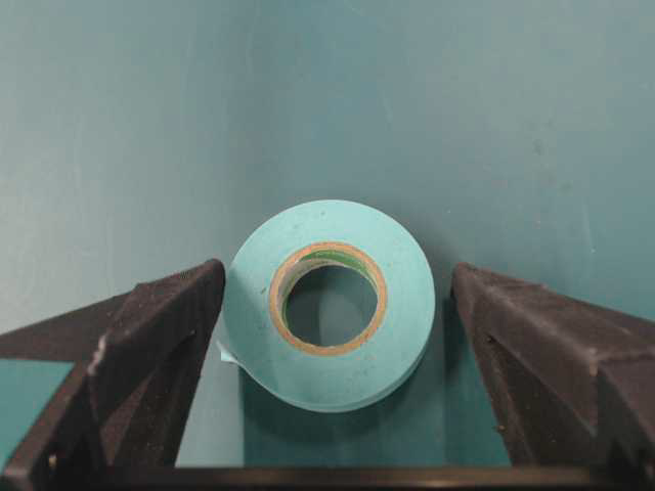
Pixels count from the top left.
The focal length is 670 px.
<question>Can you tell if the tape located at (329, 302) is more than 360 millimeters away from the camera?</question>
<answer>no</answer>
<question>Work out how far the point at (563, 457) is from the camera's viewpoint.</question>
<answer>about 11 centimeters</answer>
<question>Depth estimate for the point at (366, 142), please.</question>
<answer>about 19 centimeters</answer>
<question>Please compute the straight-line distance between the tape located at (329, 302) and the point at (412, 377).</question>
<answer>about 3 centimeters</answer>
